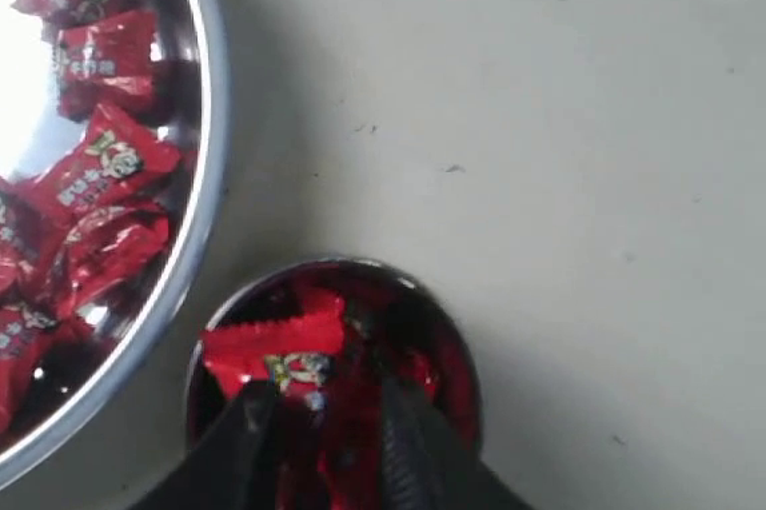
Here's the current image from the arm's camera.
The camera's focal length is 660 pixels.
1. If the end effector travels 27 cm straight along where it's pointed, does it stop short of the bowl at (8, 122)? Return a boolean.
false
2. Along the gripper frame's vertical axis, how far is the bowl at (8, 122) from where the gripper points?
up: 3.6 cm
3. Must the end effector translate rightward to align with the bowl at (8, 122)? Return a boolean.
false
